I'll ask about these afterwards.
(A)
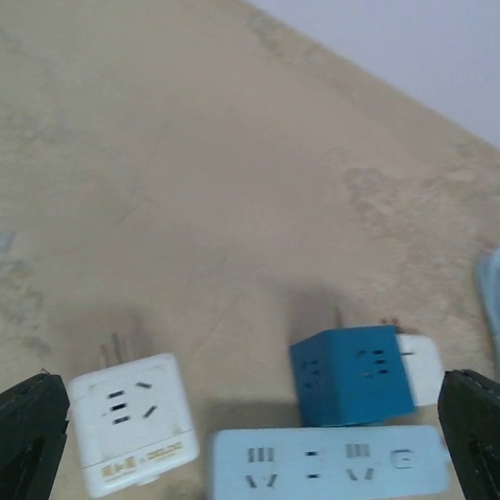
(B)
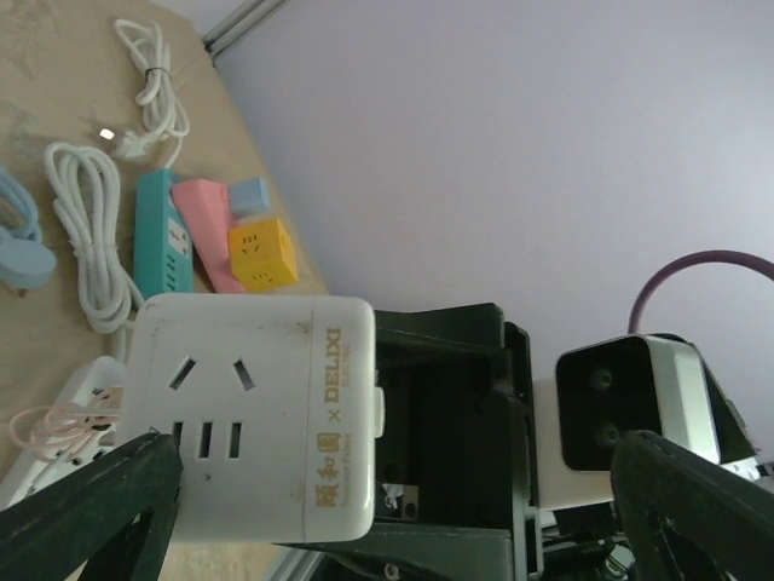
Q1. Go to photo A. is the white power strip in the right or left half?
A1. right

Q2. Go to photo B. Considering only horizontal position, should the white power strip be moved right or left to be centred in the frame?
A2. right

